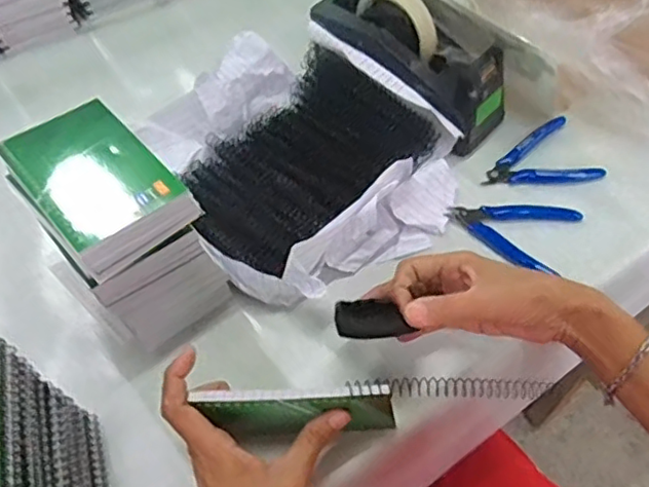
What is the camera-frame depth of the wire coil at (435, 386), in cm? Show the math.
Opposite edges: (347, 385), (548, 390)
Physical size across the line of sight ≈ 14.0 cm
Size in pixels = √((548 - 347)² + (390 - 385)²) = 201 px
Focal length ≈ 630 px
Depth = focal length × physical size / size in pixels = 630 × 14.0 / 201 = 43.9 cm
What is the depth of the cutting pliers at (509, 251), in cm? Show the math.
Opposite edges: (449, 215), (582, 219)
Physical size across the line of sight ≈ 12.9 cm
Size in pixels = √((582 - 449)² + (219 - 215)²) = 133 px
Depth = focal length × physical size / size in pixels = 630 × 12.9 / 133 = 61.1 cm
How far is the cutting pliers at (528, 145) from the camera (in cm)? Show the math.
Opposite edges: (486, 173), (606, 173)
Physical size across the line of sight ≈ 12.7 cm
Size in pixels = 606 - 486 = 120 px
Depth = focal length × physical size / size in pixels = 630 × 12.7 / 120 = 66.7 cm
